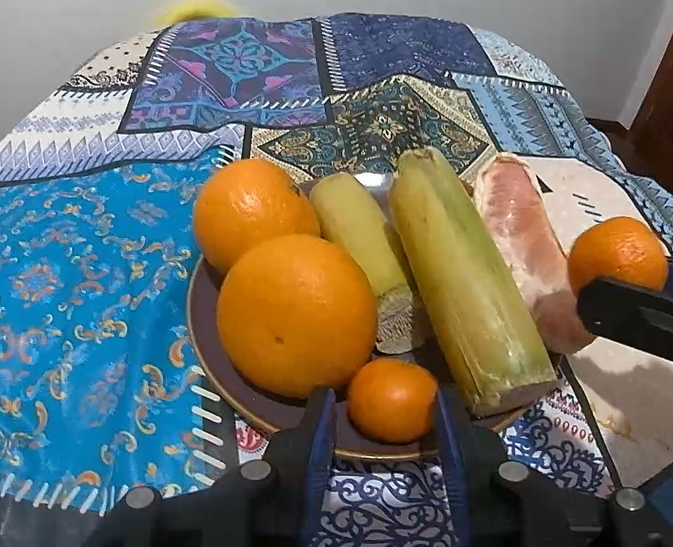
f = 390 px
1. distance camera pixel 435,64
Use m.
0.395
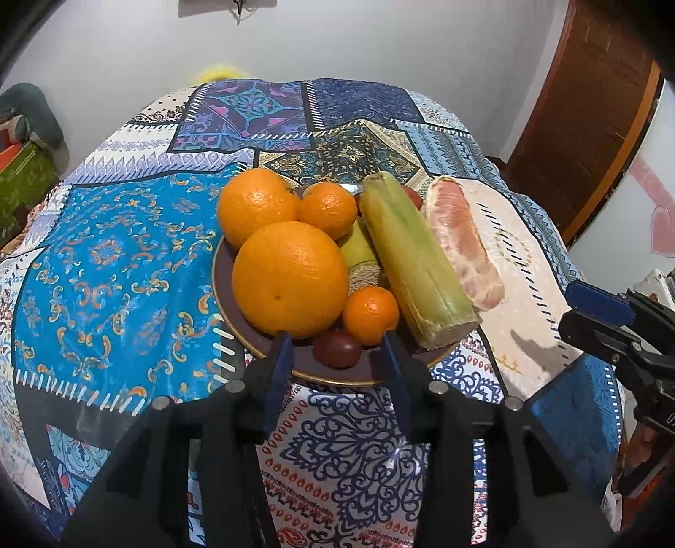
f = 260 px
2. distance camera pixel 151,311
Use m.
0.142
